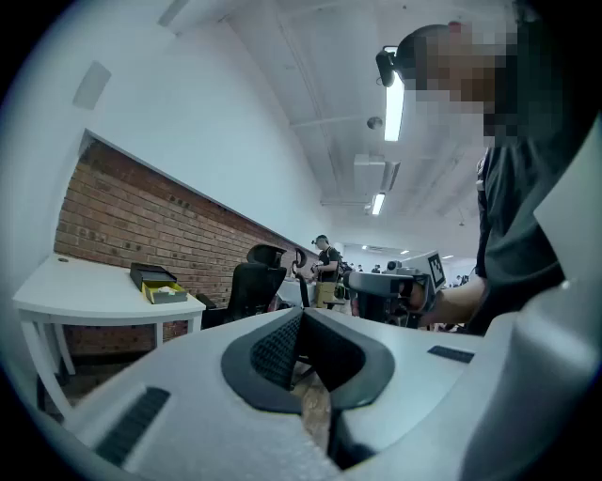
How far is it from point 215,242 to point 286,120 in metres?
2.039

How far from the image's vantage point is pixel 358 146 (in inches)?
88.93

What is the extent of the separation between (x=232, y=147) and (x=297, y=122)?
1404 mm

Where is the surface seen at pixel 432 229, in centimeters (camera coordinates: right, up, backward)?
(417.0, 29.0, -359.4)

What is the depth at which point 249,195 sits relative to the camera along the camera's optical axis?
1438 mm

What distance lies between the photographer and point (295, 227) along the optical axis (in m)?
2.571

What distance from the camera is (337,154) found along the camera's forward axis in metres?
2.570

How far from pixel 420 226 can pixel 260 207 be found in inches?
189.55

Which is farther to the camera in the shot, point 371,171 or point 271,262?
point 371,171

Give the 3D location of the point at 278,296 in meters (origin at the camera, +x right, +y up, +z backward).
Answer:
(-0.357, -0.917, -2.145)

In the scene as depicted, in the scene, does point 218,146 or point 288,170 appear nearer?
point 218,146

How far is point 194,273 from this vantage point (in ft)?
3.521

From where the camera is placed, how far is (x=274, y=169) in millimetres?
1764

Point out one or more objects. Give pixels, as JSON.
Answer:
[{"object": "yellow container", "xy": [155, 297]}, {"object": "white desk", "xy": [80, 291]}, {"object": "black tray", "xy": [149, 272]}]

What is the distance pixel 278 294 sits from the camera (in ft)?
7.120

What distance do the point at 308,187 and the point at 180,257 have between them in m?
2.581

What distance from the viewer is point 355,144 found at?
2.244m

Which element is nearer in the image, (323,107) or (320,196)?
(323,107)
